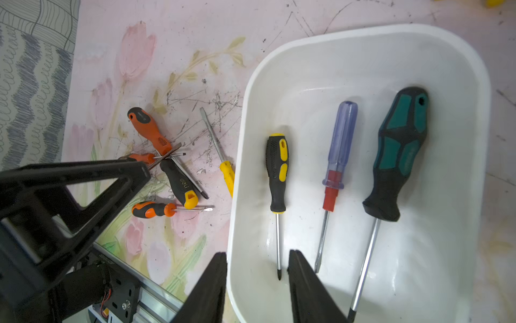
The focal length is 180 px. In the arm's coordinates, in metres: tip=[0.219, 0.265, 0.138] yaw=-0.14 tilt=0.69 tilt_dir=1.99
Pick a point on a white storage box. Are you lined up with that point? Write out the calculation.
White storage box: at (362, 31)
Going straight down, the gripper lands at: (300, 217)
Error right in the image ≈ 0.063 m
Error up in the image ≈ 0.143 m
Image right, in the arm's axes = (cos(yaw), sin(yaw)) = (cos(-0.14), sin(-0.14)) = (0.990, -0.140)
Image up, in the arm's axes = (-sin(yaw), cos(yaw)) = (0.140, 0.990)
Move = error right · image right + error up · image up = 0.063 · (0.990, -0.140) + 0.143 · (0.140, 0.990) = (0.082, 0.133) m
Goal = tip + move = (0.219, 0.265) + (0.082, 0.133) = (0.301, 0.398) m
Length of the move = √(0.082² + 0.133²) = 0.156 m
Lined up (within 0.02 m)? 0.156 ≥ 0.02, so no
